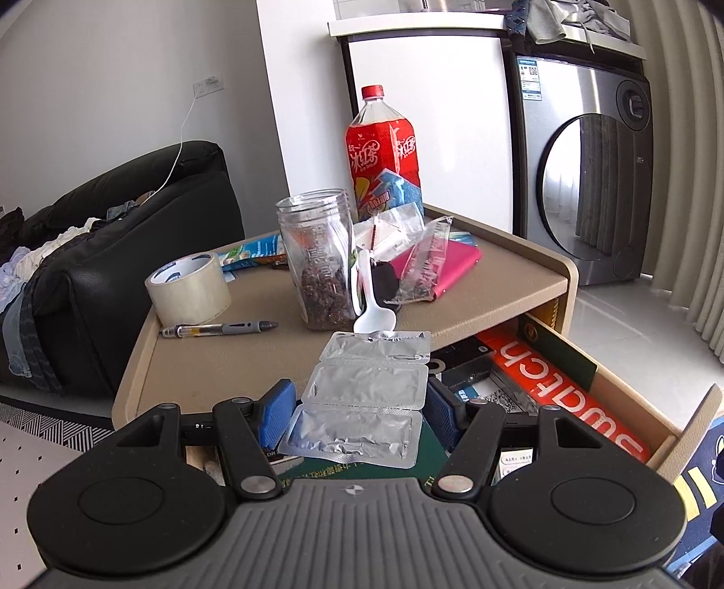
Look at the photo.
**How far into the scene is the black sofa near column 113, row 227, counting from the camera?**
30.6 in.

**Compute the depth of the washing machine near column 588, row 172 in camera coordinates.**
33.5 in.

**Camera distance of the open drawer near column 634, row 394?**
8.7 in.

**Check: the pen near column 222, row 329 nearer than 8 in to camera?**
No.

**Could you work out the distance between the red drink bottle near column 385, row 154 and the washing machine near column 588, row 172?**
34.6 in.

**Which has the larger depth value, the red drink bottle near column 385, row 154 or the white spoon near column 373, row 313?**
The red drink bottle.

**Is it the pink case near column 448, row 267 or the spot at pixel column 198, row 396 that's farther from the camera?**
The pink case near column 448, row 267.

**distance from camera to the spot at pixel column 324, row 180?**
43.4 in.

